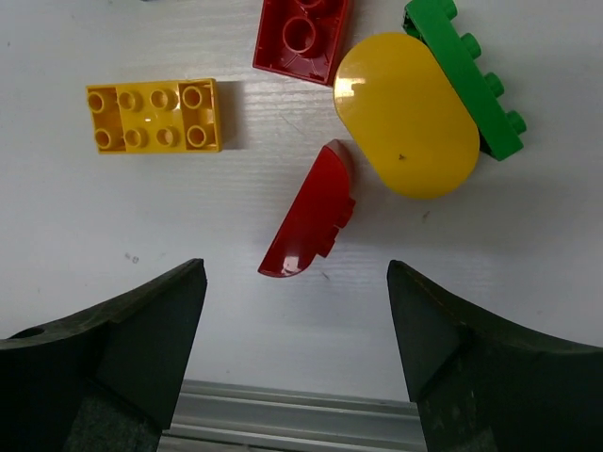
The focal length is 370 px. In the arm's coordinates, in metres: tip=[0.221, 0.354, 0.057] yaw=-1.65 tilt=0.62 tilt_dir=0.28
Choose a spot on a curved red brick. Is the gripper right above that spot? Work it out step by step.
Curved red brick: at (311, 212)
Where the gripper would land: (301, 262)
Offset right in the picture ≈ 0.004 m
Offset up in the picture ≈ 0.022 m
Picture right, in the arm's axes = (cos(yaw), sin(yaw)) = (cos(-1.65), sin(-1.65)) = (-0.079, -0.997)
Picture up, in the arm's axes = (-sin(yaw), cos(yaw)) = (0.997, -0.079)
Move = offset right × picture right + offset up × picture up = 0.004 × (-0.079, -0.997) + 0.022 × (0.997, -0.079) = (0.022, -0.006) m
New position = tip + move = (0.221, 0.354) + (0.022, -0.006) = (0.243, 0.348) m
Distance to move = √(0.022² + (-0.006)²) = 0.023 m
Lined up (within 0.02 m)? 0.023 ≥ 0.02, so no
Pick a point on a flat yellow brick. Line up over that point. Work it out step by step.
Flat yellow brick: at (155, 115)
Where the gripper would land: (301, 262)
Offset right in the picture ≈ -0.070 m
Offset up in the picture ≈ 0.060 m
Picture right, in the arm's axes = (cos(yaw), sin(yaw)) = (cos(-1.65), sin(-1.65)) = (-0.079, -0.997)
Picture up, in the arm's axes = (-sin(yaw), cos(yaw)) = (0.997, -0.079)
Move = offset right × picture right + offset up × picture up = -0.070 × (-0.079, -0.997) + 0.060 × (0.997, -0.079) = (0.065, 0.065) m
New position = tip + move = (0.221, 0.354) + (0.065, 0.065) = (0.286, 0.419) m
Distance to move = √(0.065² + 0.065²) = 0.092 m
Lined up before the move (within 0.02 m)? 0.092 ≥ 0.02, so no
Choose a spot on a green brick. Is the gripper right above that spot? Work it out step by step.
Green brick: at (466, 75)
Where the gripper would land: (301, 262)
Offset right in the picture ≈ 0.057 m
Offset up in the picture ≈ 0.074 m
Picture right, in the arm's axes = (cos(yaw), sin(yaw)) = (cos(-1.65), sin(-1.65)) = (-0.079, -0.997)
Picture up, in the arm's axes = (-sin(yaw), cos(yaw)) = (0.997, -0.079)
Move = offset right × picture right + offset up × picture up = 0.057 × (-0.079, -0.997) + 0.074 × (0.997, -0.079) = (0.069, -0.063) m
New position = tip + move = (0.221, 0.354) + (0.069, -0.063) = (0.290, 0.291) m
Distance to move = √(0.069² + (-0.063)²) = 0.093 m
Lined up (within 0.02 m)? 0.093 ≥ 0.02, so no
